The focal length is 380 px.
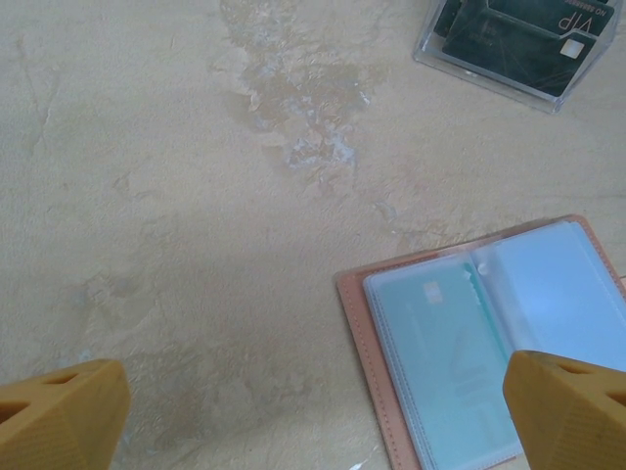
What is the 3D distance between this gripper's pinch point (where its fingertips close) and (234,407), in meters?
0.098

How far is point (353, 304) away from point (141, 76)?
0.599ft

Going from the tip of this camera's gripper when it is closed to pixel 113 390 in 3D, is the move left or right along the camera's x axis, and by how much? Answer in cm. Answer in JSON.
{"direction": "left", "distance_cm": 4.7}

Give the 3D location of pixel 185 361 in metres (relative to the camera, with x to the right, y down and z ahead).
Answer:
(-0.058, 0.060, 0.177)

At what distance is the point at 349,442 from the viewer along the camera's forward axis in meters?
0.174

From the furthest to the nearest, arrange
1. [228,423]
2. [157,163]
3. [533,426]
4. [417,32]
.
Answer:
[417,32] → [157,163] → [228,423] → [533,426]

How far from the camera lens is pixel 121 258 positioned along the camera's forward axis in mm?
189

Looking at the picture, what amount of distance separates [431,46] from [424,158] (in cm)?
8.2

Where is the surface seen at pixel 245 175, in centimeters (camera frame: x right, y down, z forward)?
(-3.5, -3.2, 21.4)

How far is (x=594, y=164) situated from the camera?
0.816ft

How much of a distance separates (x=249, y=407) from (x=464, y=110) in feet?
0.724

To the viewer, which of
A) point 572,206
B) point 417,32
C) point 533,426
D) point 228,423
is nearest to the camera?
point 533,426

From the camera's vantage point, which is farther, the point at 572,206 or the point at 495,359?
the point at 572,206

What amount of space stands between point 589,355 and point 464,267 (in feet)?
0.251

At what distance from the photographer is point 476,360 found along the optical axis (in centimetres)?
18.6

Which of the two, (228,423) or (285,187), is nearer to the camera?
(228,423)

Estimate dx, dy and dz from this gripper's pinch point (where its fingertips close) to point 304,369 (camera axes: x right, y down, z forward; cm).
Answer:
(-0.3, 3.1, 8.9)

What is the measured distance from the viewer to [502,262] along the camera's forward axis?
0.669 feet

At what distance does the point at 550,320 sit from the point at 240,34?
250 mm

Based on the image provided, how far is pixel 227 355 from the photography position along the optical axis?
180mm

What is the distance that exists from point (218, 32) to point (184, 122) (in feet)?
0.238

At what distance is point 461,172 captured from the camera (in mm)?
233

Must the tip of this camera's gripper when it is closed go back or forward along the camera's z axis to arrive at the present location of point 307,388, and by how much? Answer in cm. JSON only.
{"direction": "forward", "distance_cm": 8.6}

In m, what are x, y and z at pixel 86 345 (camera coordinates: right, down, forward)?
(-0.102, 0.052, 0.174)

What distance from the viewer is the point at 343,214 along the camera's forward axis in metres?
0.213

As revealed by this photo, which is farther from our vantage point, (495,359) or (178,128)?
(178,128)

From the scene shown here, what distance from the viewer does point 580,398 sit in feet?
0.226
